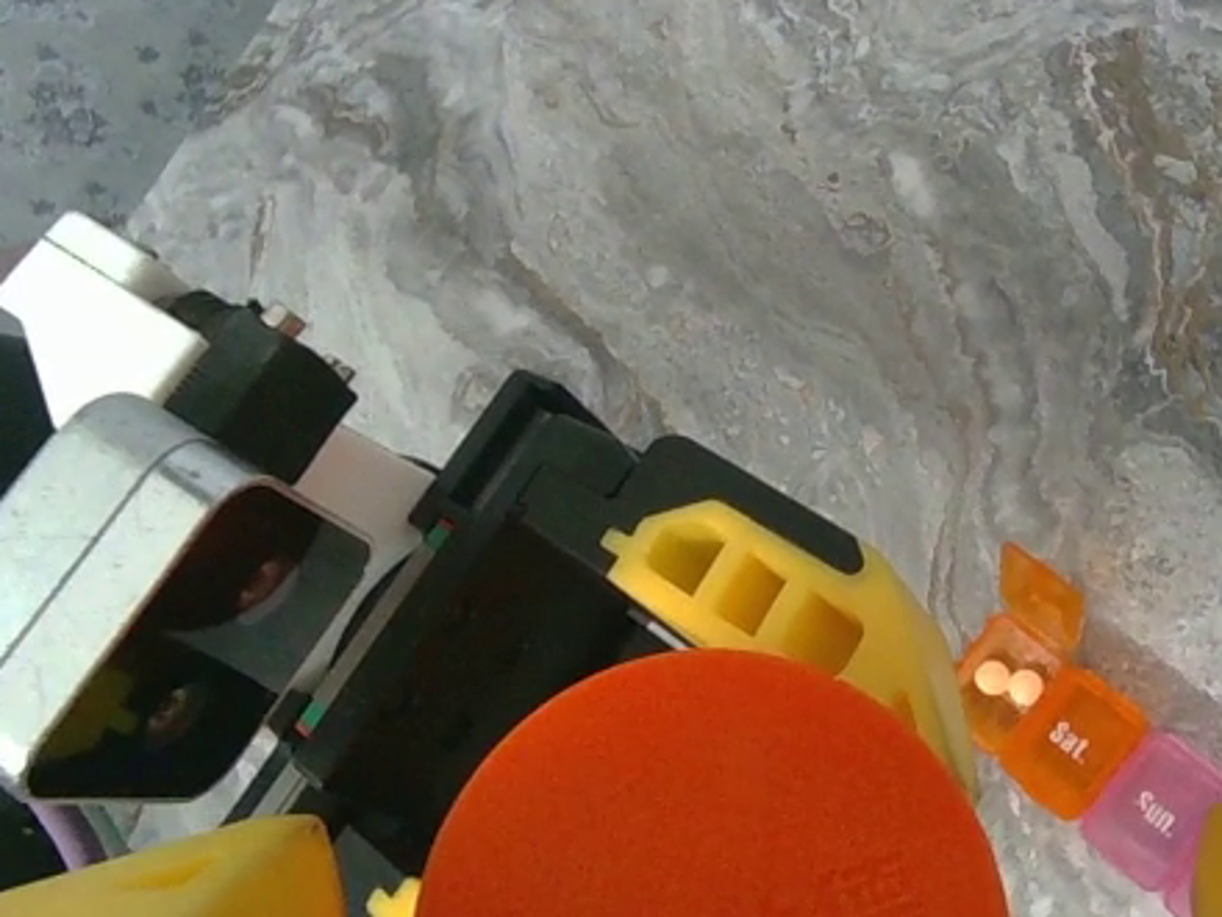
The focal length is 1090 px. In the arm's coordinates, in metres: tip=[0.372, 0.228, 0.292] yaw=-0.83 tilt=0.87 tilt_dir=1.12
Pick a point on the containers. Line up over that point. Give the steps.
Containers: at (1084, 740)
Going straight down, the gripper lands at: (766, 859)
Error right in the image ≈ -0.006 m, ignoring height (the point only appears right of the landing spot because of the viewpoint)
Error up in the image ≈ 0.029 m
Image right, in the arm's axes = (cos(yaw), sin(yaw)) = (cos(-0.83), sin(-0.83)) = (0.675, -0.738)
Image up, in the arm's axes = (-sin(yaw), cos(yaw)) = (0.738, 0.675)
Move = error right × image right + error up × image up = -0.006 × (0.675, -0.738) + 0.029 × (0.738, 0.675) = (0.017, 0.024) m
Goal = tip + move = (0.372, 0.228) + (0.017, 0.024) = (0.389, 0.252) m
Distance to move = √(0.017² + 0.024²) = 0.029 m
Lined up to begin with (within 0.02 m)? 0.029 ≥ 0.02, so no
